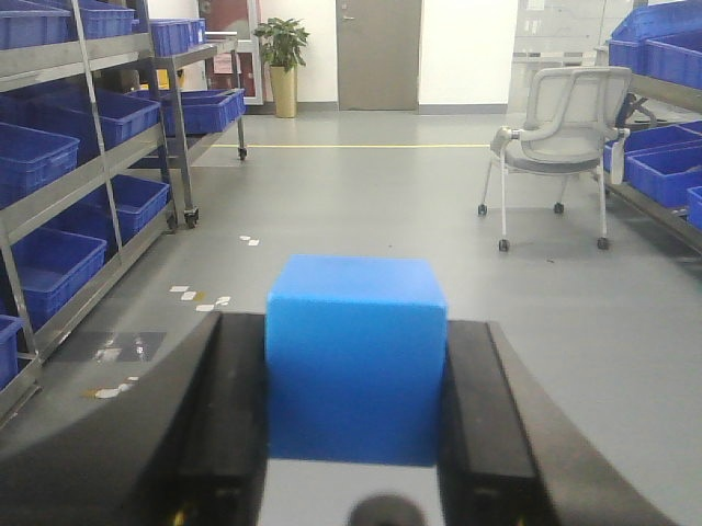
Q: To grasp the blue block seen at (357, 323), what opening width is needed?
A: 3.1cm.
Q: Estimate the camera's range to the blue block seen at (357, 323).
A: 9.4cm.
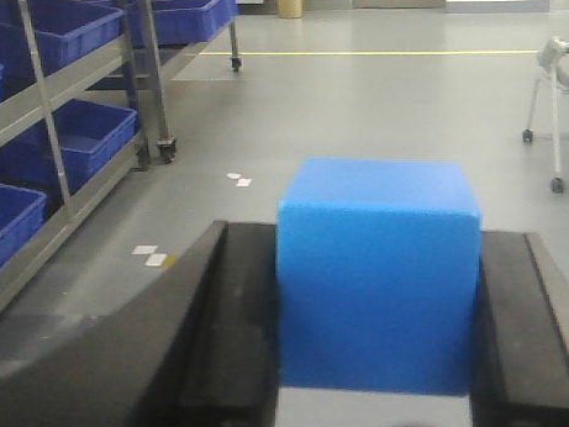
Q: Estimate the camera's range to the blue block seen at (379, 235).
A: 9.5cm.
